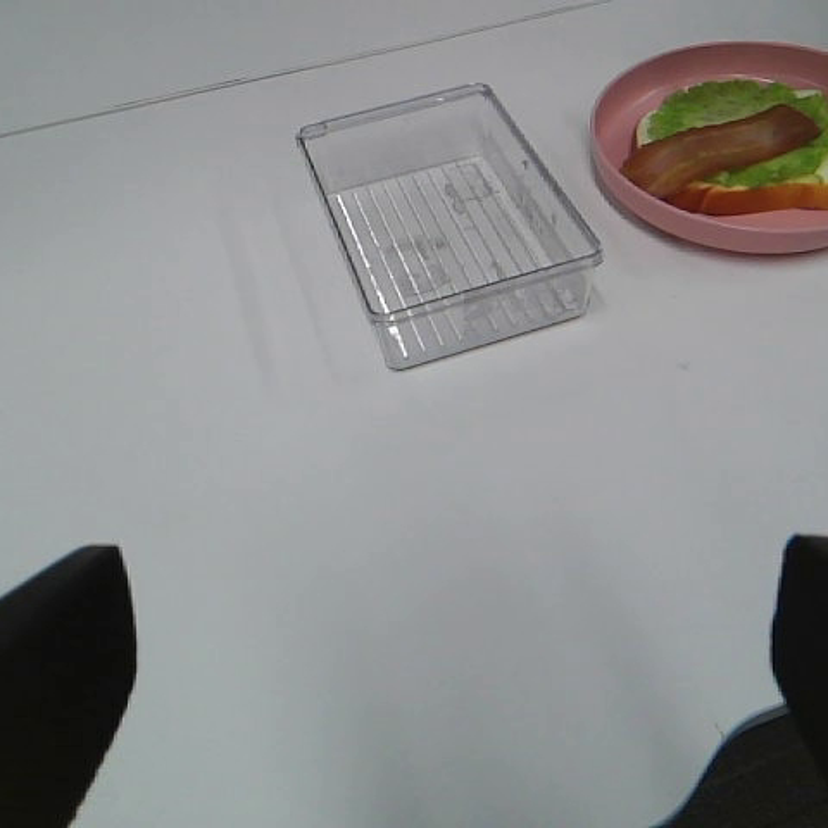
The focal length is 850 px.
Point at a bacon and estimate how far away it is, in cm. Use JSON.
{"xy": [664, 164], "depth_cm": 53.2}
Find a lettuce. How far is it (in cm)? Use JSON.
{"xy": [715, 102], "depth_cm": 57.9}
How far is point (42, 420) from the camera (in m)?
0.47
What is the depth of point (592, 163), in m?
0.59
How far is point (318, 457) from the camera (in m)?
0.44
